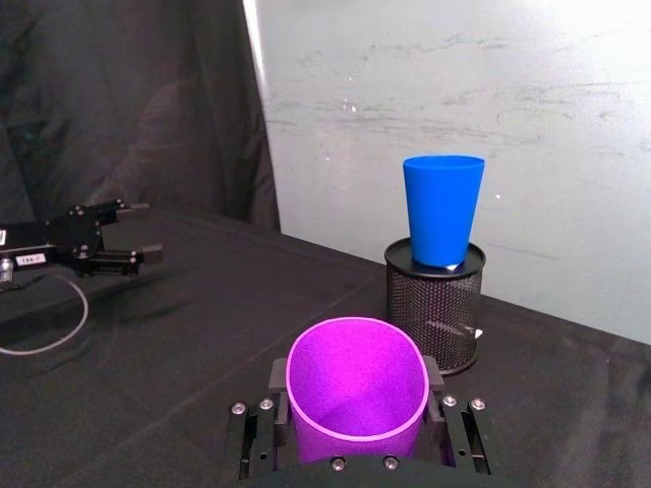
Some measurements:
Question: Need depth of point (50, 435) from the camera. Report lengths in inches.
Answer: 11.9

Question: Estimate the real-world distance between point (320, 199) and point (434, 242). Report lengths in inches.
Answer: 28.2

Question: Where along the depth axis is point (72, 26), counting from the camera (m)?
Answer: 0.733

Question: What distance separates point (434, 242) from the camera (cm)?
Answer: 31.8

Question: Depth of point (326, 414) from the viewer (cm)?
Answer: 17.4

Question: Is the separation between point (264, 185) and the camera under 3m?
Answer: yes

